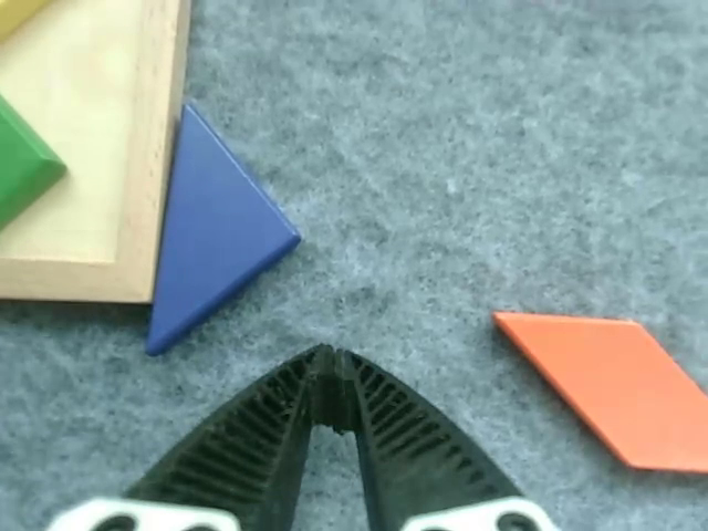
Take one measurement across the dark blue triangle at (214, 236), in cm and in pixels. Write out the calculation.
Actual size: about 3.2 cm
Endpoints: (164, 229), (291, 248)
Apparent size = sqrt((291 - 164)^2 + (248 - 229)^2) = 128 px
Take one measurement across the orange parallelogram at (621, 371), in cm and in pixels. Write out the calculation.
Actual size: about 2.7 cm
Endpoints: (577, 414), (655, 340)
Apparent size = sqrt((655 - 577)^2 + (414 - 340)^2) = 108 px
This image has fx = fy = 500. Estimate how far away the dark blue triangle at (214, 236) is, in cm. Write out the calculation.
Depth = focal length * actual size / apparent size = 500 * 3.2 / 128 = 12.5 cm
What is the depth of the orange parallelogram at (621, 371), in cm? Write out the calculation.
Depth = focal length * actual size / apparent size = 500 * 2.7 / 108 = 12.5 cm
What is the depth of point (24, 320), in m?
0.131
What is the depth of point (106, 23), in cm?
14.1
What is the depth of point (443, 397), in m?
0.131
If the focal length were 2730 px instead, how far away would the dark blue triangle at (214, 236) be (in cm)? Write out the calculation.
Depth = focal length * actual size / apparent size = 2730 * 3.2 / 128 = 68.2 cm
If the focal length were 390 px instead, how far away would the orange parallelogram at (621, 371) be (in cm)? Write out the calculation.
Depth = focal length * actual size / apparent size = 390 * 2.7 / 108 = 9.8 cm
